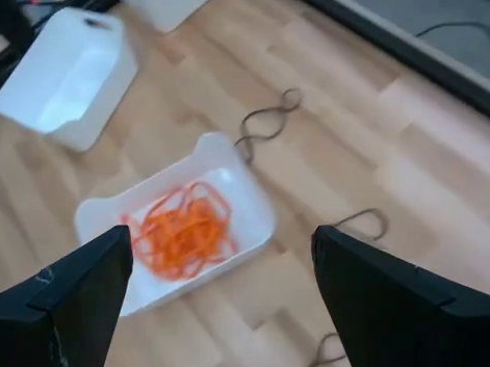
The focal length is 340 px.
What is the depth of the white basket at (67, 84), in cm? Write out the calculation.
Physical span ~ 15.7 cm
Edges: (29, 48), (117, 102)
Span in pixels = sqrt((117 - 29)**2 + (102 - 48)**2) = 103 px
Distance from the camera = focal length * physical span / span in pixels = 340 * 15.7 / 103 = 51.8 cm
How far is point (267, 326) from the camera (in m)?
0.369
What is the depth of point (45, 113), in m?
0.558
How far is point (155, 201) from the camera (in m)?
0.447
